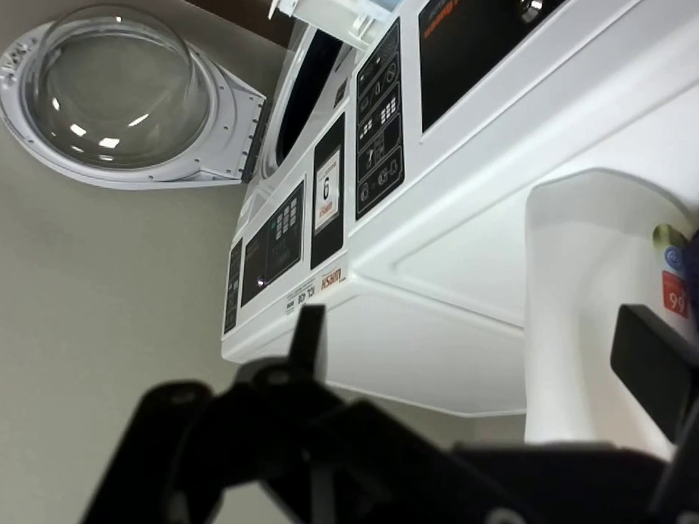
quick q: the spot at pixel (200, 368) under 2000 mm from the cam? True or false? True.
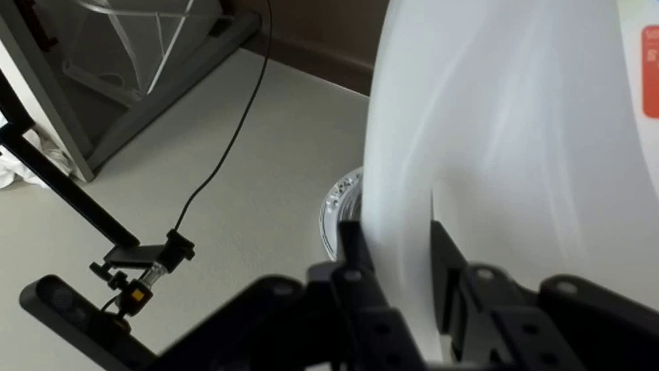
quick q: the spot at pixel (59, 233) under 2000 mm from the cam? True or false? True.
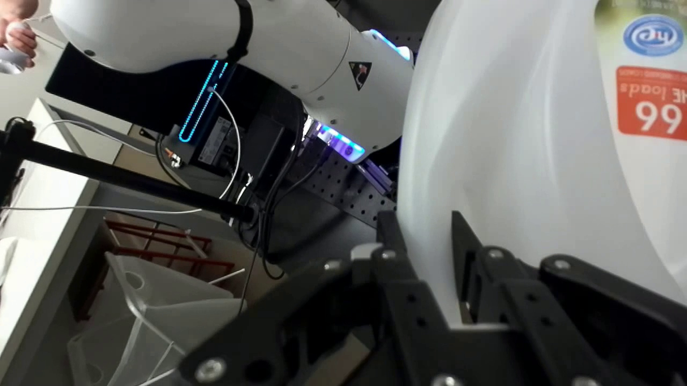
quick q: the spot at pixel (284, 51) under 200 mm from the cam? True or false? False.
